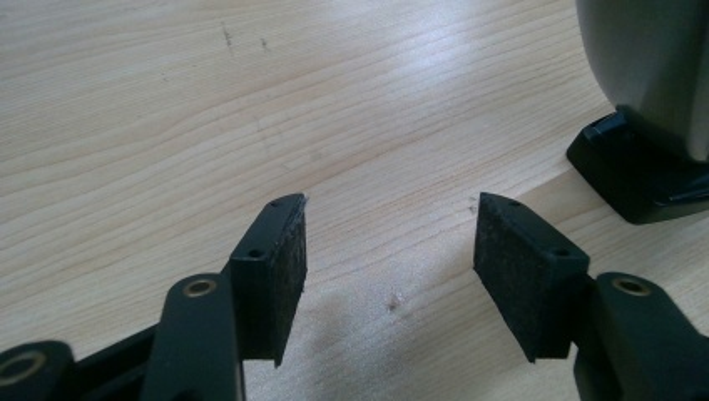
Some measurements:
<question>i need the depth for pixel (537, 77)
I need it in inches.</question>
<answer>about 7.8 in</answer>
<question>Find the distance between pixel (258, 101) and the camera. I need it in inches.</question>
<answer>about 8.0 in</answer>
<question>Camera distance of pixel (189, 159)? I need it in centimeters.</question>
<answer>about 18.2 cm</answer>
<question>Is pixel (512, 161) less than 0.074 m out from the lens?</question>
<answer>nope</answer>
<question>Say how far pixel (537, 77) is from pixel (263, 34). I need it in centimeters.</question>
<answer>about 17.0 cm</answer>
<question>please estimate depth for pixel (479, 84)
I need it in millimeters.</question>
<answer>about 199 mm</answer>
